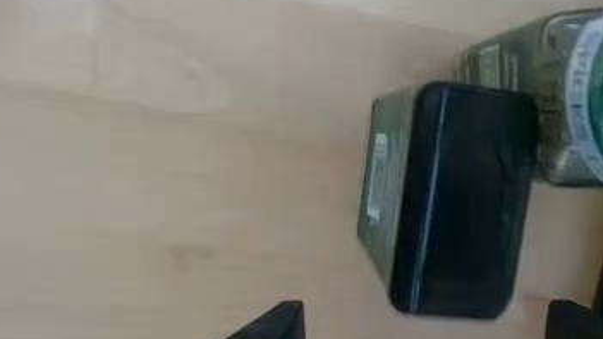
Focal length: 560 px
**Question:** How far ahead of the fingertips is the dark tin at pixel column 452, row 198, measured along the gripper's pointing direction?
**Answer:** 3.6 cm

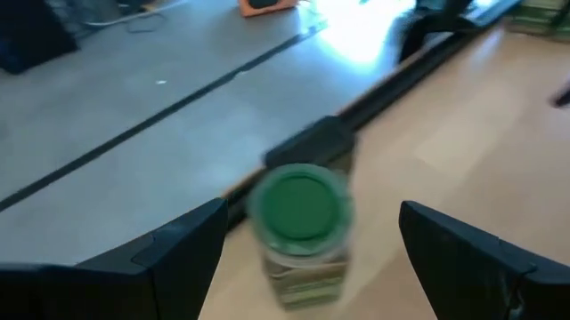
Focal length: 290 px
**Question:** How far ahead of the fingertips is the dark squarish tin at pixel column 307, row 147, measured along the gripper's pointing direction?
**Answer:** 7.3 cm

